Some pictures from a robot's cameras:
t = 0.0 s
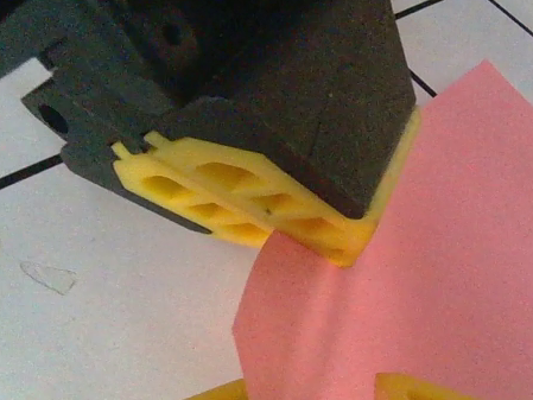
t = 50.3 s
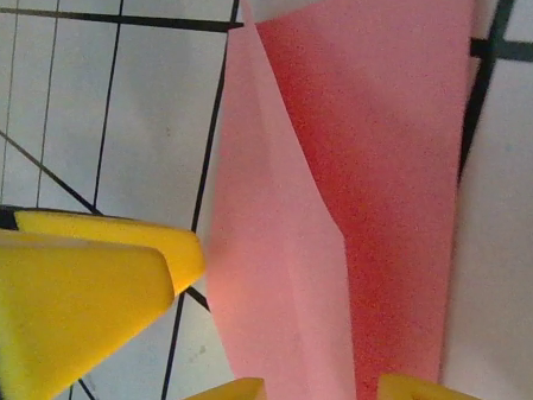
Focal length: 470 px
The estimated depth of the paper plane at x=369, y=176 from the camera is 0.122 metres.
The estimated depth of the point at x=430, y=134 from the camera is 0.109 metres.
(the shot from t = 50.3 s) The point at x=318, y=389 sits 0.132 metres from the camera.
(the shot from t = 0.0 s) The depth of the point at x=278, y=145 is 0.067 metres.
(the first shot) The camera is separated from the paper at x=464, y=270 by 0.161 metres.
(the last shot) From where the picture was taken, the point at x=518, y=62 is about 0.094 metres away.
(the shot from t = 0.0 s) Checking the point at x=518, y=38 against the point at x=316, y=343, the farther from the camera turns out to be the point at x=518, y=38.
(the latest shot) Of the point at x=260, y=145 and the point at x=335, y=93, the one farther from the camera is the point at x=260, y=145.
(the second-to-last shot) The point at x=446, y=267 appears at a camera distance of 0.161 metres.
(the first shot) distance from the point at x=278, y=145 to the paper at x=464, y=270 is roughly 0.121 metres
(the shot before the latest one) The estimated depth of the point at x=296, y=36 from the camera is 0.073 metres.
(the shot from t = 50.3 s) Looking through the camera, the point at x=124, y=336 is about 0.103 metres away.
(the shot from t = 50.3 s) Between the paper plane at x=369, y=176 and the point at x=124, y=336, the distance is 0.070 metres.
